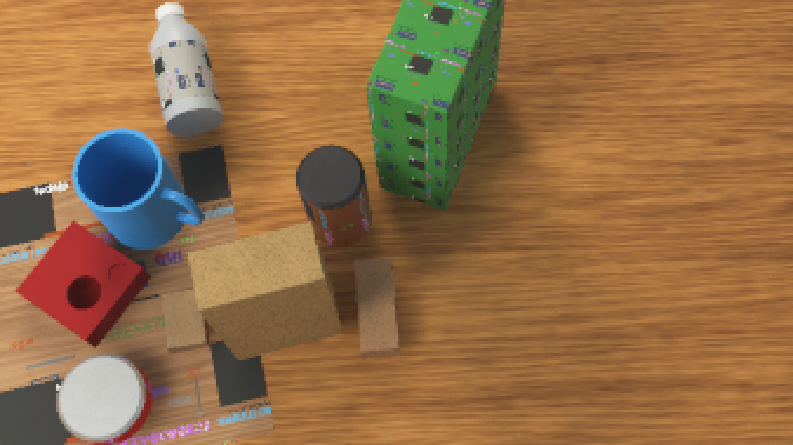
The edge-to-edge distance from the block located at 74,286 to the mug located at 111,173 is 1 cm.
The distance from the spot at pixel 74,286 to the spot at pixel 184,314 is 12 cm.
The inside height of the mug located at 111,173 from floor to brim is 11 cm.
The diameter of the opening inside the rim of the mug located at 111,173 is 8 cm.
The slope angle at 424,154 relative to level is 90 deg.
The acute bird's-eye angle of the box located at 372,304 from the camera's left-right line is 85 deg.
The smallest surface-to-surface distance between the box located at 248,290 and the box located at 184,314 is 2 cm.
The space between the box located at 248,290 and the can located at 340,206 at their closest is 4 cm.
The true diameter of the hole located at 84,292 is 4 cm.
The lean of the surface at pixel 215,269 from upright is 90 deg.
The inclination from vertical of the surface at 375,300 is 90 deg.
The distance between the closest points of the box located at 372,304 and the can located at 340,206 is 3 cm.
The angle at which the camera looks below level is 71 deg.
